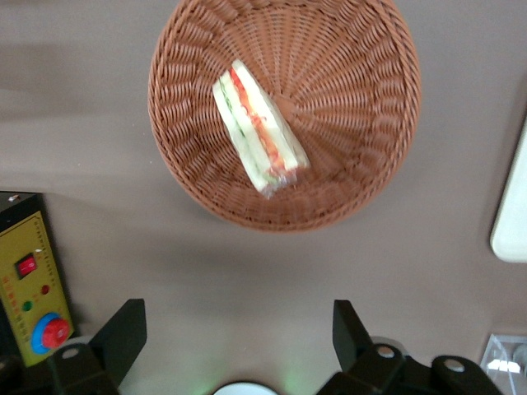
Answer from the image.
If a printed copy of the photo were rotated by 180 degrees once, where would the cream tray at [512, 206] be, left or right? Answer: left
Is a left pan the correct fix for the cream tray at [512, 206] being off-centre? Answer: no
